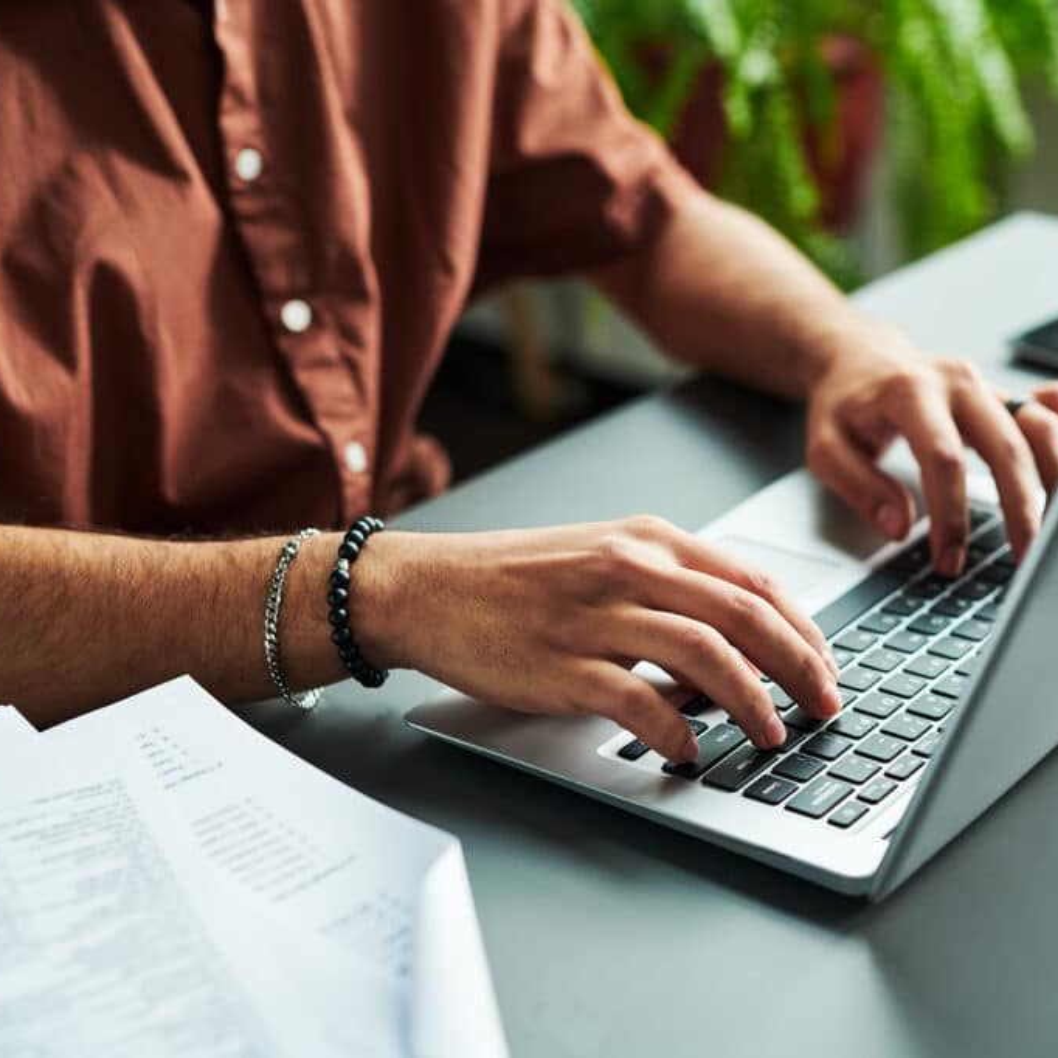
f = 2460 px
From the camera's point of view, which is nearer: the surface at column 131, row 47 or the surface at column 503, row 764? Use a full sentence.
Weighing the surface at column 131, row 47 against the surface at column 503, row 764 for camera distance, the nearer is the surface at column 503, row 764.
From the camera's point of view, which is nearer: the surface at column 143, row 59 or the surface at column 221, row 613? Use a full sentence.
Weighing the surface at column 143, row 59 against the surface at column 221, row 613 for camera distance, the nearer is the surface at column 221, row 613.
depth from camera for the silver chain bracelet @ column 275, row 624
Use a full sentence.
Relative to the camera, the silver chain bracelet @ column 275, row 624 sits at a depth of 0.921 m.
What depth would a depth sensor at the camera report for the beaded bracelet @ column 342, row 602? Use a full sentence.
The photo places the beaded bracelet @ column 342, row 602 at a depth of 0.918 m.
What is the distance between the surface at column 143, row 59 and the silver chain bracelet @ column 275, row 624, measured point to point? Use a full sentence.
distance from the surface at column 143, row 59 to the silver chain bracelet @ column 275, row 624 is roughly 0.316 m
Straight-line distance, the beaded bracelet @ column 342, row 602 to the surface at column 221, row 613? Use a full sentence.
The distance separating the beaded bracelet @ column 342, row 602 and the surface at column 221, row 613 is roughly 0.050 m.
